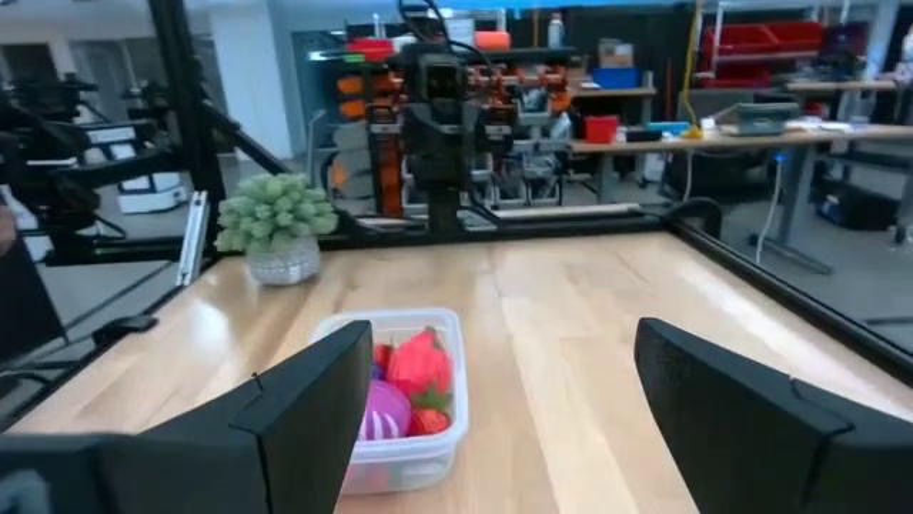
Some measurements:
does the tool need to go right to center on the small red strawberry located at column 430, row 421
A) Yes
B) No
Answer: B
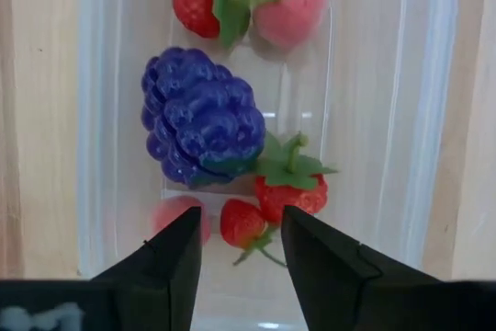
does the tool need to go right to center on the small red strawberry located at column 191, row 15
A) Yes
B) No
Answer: B
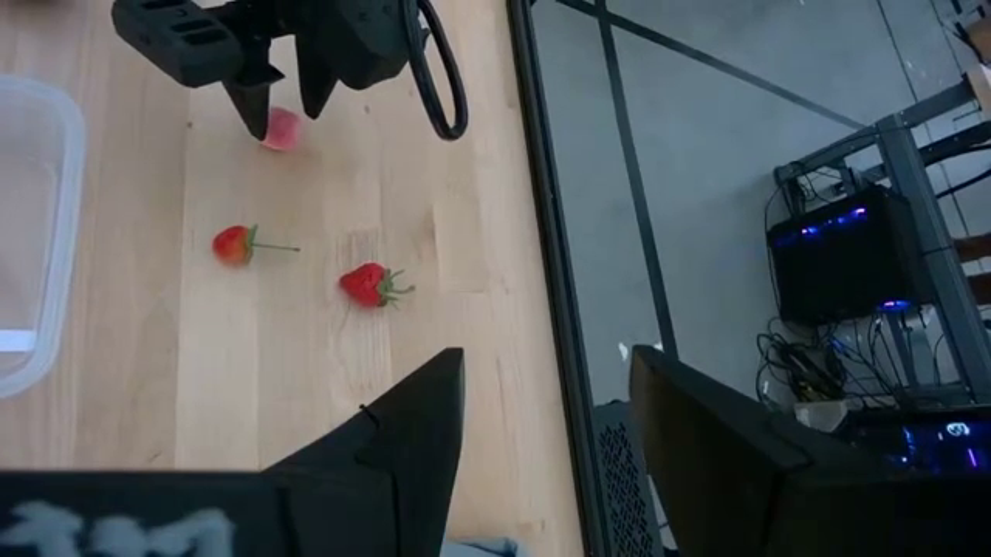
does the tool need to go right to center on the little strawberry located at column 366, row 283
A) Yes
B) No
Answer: B
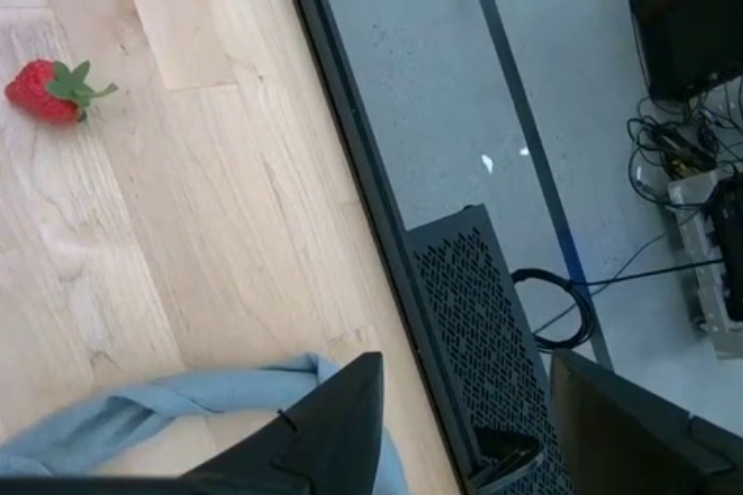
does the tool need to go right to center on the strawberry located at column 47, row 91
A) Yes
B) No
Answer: B
